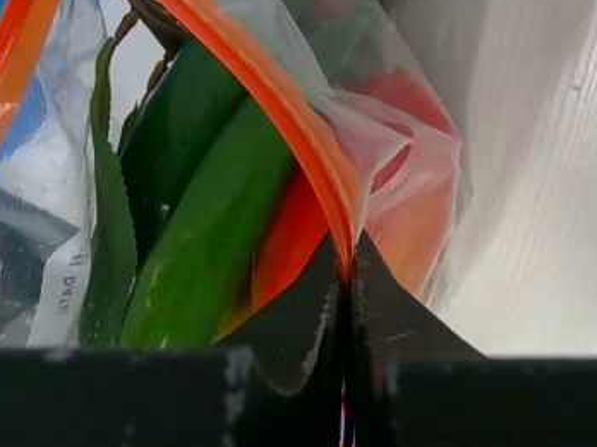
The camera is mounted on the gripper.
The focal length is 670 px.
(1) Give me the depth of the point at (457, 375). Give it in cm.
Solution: I'd estimate 3cm.
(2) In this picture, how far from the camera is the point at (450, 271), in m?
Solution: Roughly 0.36m from the viewpoint.
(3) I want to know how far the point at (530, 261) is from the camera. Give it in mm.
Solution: About 323mm.
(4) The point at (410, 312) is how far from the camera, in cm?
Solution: Roughly 10cm.
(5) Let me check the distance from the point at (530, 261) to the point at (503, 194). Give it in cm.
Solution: Around 4cm, point to point.
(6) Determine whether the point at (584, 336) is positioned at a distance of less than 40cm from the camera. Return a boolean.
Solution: true
